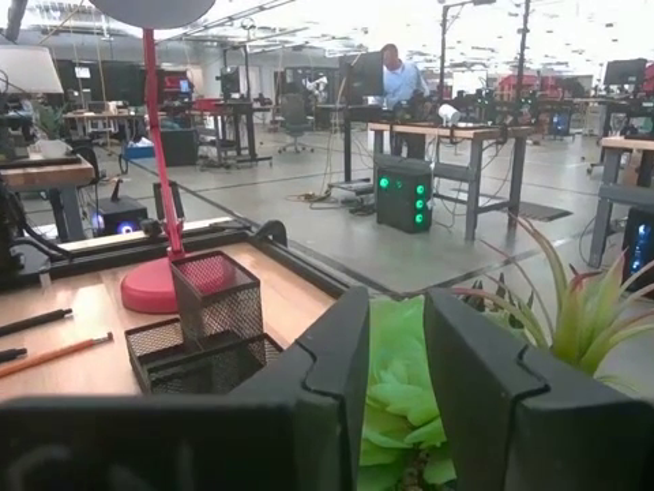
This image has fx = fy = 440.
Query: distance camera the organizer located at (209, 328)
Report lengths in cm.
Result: 40.4 cm
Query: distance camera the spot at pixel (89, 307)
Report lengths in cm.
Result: 58.7 cm
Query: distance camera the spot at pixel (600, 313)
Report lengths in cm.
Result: 17.4 cm
